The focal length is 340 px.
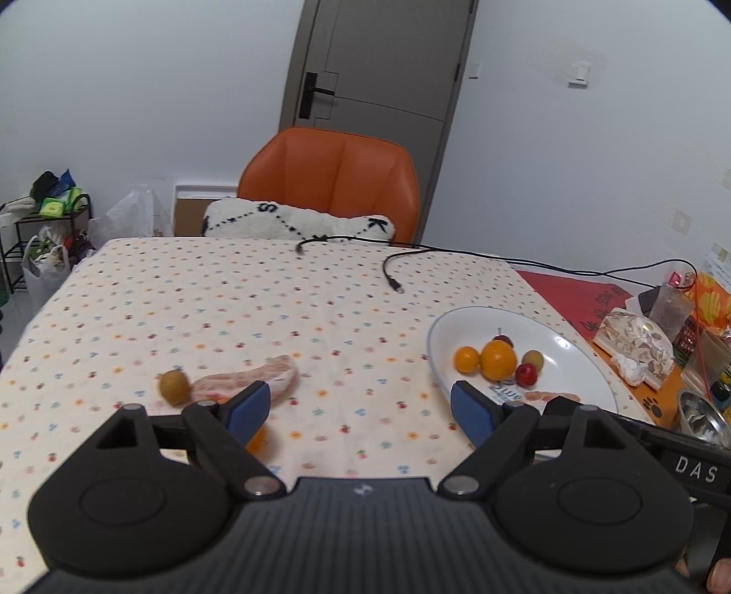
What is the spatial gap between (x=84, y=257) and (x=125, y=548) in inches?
72.94

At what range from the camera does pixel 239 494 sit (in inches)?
2.24

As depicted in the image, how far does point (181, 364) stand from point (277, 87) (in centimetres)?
151.8

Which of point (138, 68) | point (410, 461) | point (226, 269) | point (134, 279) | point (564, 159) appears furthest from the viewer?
point (138, 68)

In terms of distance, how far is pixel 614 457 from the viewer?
0.056 meters

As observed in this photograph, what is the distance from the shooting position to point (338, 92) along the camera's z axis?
1386 mm

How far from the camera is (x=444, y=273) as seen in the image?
20.44 inches

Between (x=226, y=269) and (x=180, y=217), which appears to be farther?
(x=180, y=217)

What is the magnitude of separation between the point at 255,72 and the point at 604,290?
159.7cm

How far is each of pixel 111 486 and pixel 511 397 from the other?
31.0 centimetres

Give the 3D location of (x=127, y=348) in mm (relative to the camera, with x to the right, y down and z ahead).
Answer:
(-210, 38, 248)

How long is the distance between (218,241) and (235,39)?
1349 mm

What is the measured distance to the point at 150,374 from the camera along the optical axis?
233mm

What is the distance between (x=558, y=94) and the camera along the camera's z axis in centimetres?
89.7

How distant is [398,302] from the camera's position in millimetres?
412

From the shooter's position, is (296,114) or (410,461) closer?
(410,461)

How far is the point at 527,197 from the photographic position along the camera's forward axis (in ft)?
3.704

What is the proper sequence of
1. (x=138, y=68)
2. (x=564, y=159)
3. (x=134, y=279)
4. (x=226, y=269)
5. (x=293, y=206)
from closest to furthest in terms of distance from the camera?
1. (x=134, y=279)
2. (x=226, y=269)
3. (x=293, y=206)
4. (x=564, y=159)
5. (x=138, y=68)

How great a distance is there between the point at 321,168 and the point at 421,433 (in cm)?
77.5

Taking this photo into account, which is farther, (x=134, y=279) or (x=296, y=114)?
(x=296, y=114)

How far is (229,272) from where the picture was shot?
39.6 cm

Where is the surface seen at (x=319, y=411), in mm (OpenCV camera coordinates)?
(-33, 80, 247)

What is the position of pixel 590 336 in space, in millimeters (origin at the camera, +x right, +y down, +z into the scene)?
(355, 48, 445)
